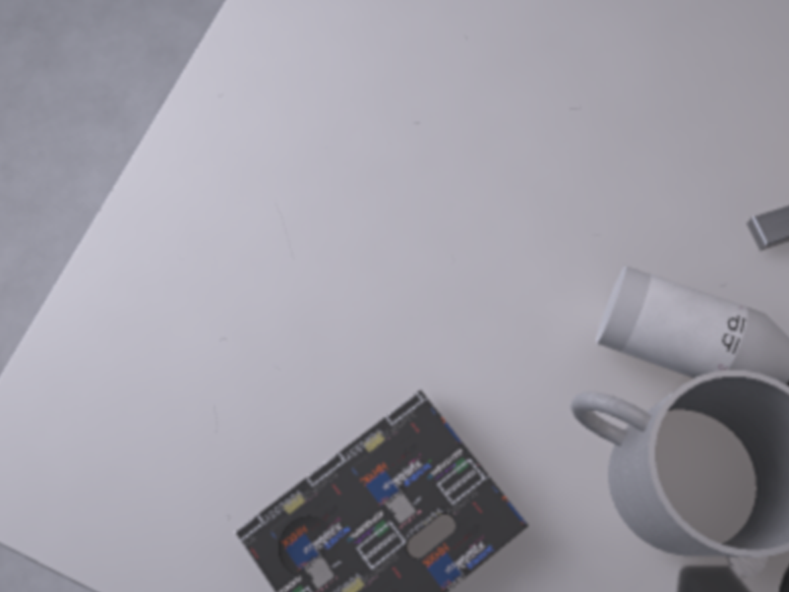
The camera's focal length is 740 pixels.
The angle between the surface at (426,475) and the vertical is 90°.
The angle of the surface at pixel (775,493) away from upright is 0°.
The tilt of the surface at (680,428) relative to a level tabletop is 0°.
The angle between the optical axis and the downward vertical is 20°.
